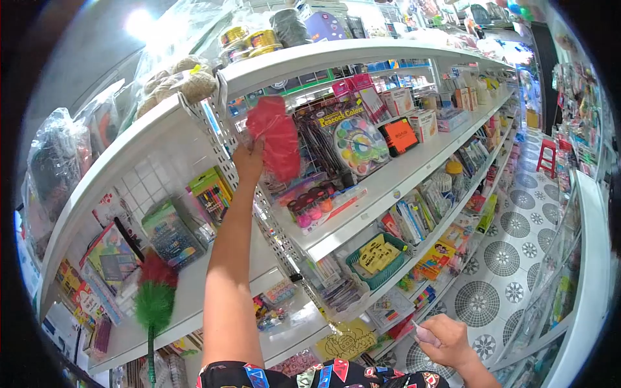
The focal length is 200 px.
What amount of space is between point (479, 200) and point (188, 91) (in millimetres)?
1679

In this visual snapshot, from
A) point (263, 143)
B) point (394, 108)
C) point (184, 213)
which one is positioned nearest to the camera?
point (263, 143)

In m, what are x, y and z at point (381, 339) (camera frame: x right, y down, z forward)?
(0.371, 0.808, 0.984)

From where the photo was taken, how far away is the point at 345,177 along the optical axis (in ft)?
1.640

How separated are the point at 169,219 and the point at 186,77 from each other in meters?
0.384

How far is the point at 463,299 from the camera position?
3.558 feet

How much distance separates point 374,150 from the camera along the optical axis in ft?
1.822

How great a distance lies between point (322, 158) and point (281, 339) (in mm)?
611

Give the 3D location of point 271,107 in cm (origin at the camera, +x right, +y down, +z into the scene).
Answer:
(-10.2, -20.8, 36.4)

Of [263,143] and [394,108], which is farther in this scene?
[394,108]

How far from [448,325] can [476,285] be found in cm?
144.2

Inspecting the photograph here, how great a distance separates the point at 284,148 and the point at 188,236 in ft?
1.207

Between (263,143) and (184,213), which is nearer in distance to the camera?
(263,143)

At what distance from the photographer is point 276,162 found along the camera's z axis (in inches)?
19.12

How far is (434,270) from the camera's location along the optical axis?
0.890m

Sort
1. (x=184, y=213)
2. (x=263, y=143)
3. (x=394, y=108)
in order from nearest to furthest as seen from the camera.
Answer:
(x=263, y=143), (x=184, y=213), (x=394, y=108)

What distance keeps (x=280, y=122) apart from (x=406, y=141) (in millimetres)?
429

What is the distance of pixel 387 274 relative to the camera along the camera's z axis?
618mm

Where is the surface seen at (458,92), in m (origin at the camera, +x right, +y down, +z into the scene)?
(0.760, -0.635, 0.759)

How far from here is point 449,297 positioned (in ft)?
3.818

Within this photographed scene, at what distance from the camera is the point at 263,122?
1.239 ft

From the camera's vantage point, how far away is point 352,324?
835 mm
